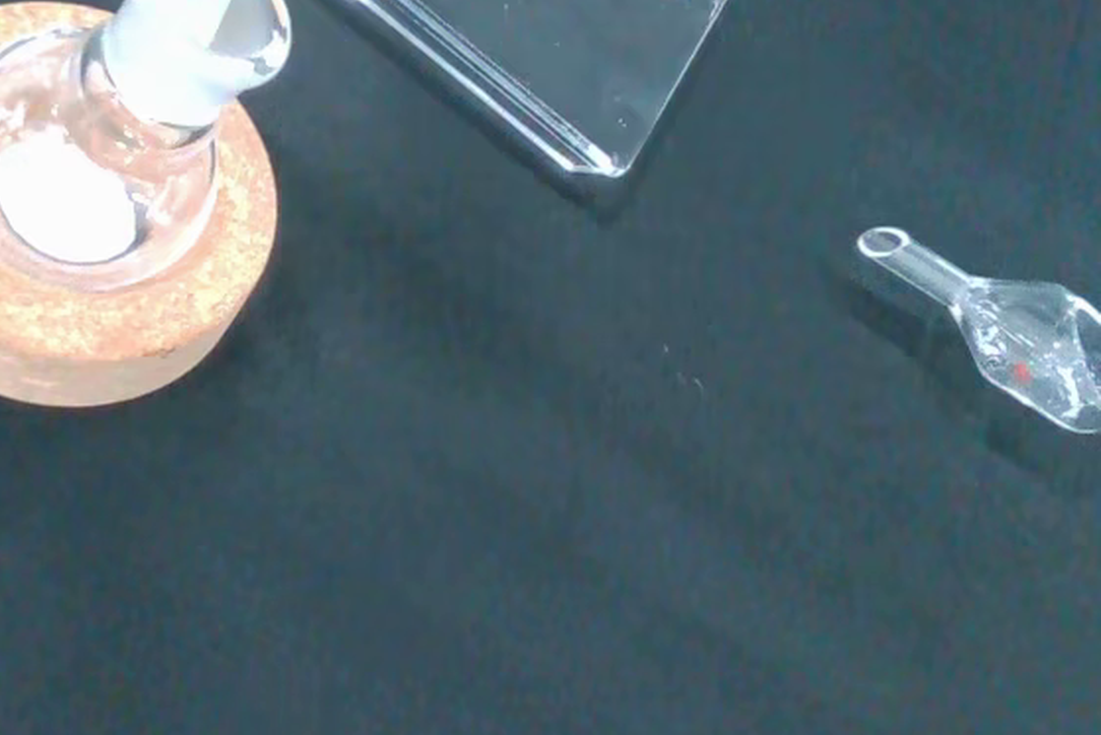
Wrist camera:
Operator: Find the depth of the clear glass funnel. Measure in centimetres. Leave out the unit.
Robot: 37.8
